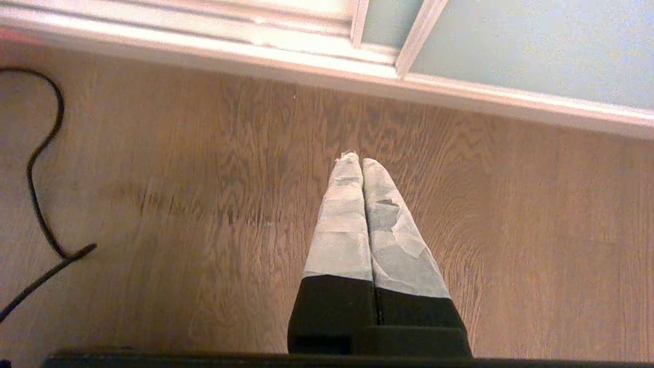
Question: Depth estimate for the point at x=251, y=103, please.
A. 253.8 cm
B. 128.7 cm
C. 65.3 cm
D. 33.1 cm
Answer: C

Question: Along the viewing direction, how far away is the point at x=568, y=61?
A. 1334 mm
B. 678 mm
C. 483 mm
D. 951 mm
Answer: C

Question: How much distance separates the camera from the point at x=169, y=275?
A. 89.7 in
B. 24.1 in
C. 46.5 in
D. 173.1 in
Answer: B

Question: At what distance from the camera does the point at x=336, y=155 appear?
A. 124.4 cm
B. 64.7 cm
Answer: B

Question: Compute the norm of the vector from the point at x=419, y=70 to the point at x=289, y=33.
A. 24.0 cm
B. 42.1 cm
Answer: A

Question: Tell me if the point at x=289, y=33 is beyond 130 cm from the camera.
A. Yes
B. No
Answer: B

